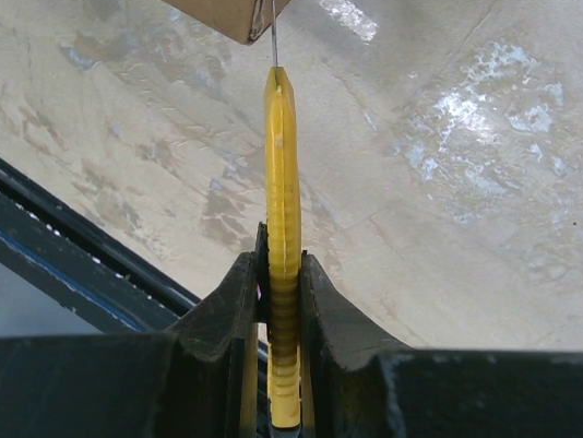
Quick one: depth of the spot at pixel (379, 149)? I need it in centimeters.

Roughly 22.3 centimeters.

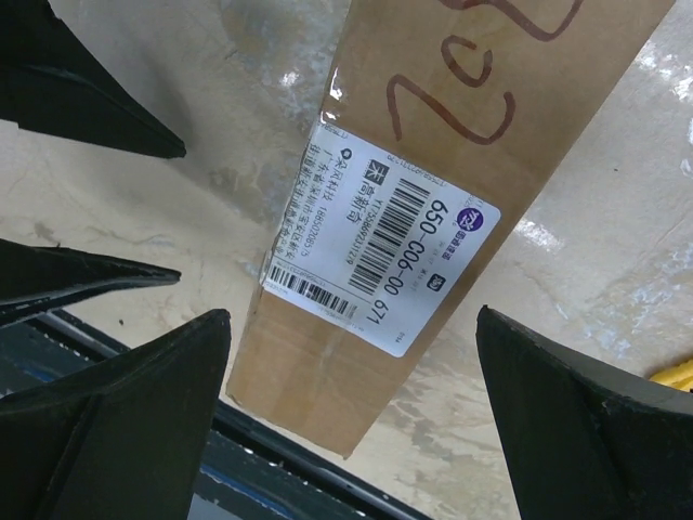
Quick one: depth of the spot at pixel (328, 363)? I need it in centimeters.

Roughly 18.8 centimeters.

